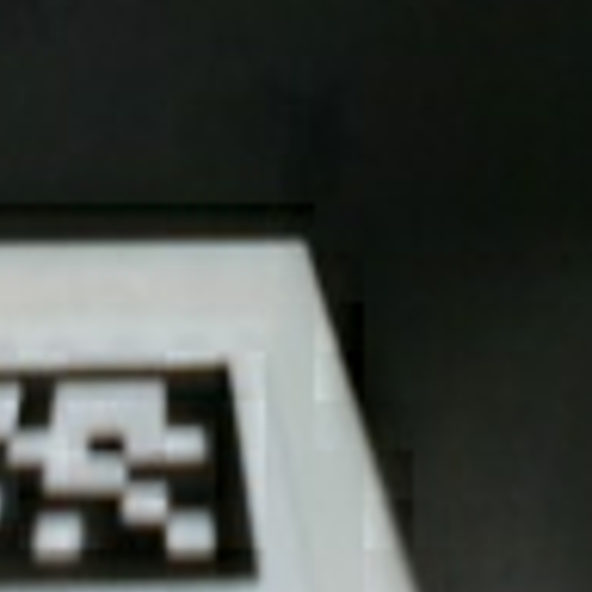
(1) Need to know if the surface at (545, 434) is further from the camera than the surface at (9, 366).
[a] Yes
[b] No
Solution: a
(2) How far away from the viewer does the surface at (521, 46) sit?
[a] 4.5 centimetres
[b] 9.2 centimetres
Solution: b
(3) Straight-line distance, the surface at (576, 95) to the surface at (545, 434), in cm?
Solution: 1.9 centimetres
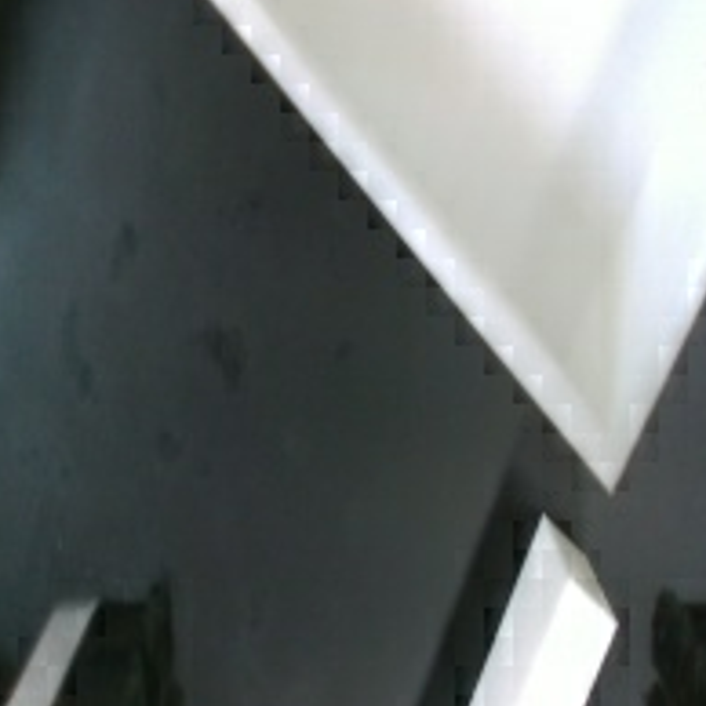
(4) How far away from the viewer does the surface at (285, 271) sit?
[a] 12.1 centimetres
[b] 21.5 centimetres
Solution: b
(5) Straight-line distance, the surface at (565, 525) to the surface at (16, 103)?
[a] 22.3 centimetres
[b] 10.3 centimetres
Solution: a
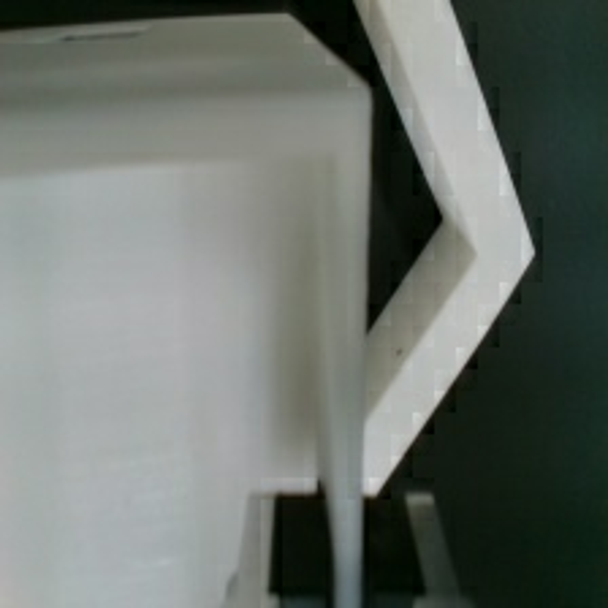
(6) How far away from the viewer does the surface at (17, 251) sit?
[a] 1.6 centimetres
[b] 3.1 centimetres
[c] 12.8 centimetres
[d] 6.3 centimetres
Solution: c
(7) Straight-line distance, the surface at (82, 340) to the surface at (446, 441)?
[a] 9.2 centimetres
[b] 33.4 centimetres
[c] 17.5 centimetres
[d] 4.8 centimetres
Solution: c
